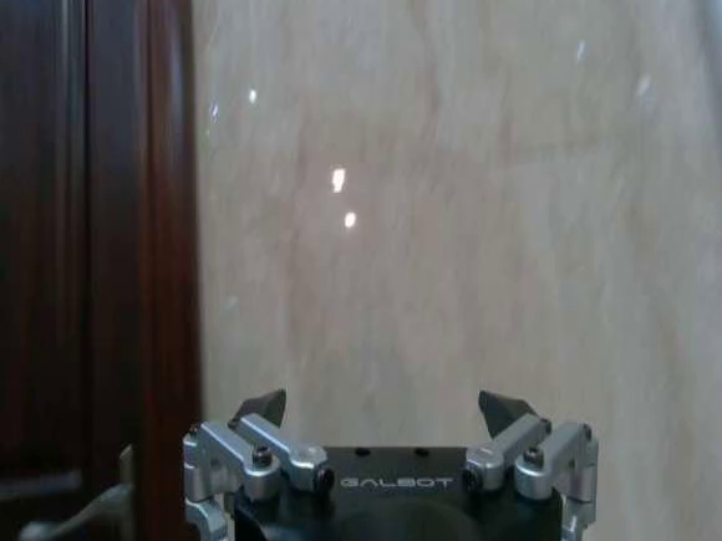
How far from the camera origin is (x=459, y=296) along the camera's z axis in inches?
14.45

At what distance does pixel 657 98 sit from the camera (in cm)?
36.7

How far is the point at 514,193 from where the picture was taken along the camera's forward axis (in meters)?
0.373

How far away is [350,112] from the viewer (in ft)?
1.312

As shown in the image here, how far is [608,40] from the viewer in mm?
378

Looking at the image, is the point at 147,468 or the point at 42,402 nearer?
the point at 147,468

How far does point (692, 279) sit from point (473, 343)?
192 mm

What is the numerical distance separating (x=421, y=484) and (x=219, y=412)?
0.971ft

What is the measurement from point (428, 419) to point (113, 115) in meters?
0.466

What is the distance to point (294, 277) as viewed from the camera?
0.387 meters

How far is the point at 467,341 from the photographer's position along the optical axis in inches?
14.24

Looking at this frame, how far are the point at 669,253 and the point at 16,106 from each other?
0.740m

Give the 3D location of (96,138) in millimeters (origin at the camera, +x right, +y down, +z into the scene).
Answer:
(-331, -124, 503)

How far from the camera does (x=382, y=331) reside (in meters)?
0.371

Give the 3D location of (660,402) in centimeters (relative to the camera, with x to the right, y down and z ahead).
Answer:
(25.3, 8.4, 33.8)

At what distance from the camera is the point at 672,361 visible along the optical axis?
0.341 metres

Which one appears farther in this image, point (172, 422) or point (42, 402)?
point (42, 402)

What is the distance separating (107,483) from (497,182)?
1.614ft

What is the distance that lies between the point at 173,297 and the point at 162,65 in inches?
6.78

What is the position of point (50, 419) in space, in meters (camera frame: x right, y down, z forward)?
(-0.372, 0.134, 0.481)
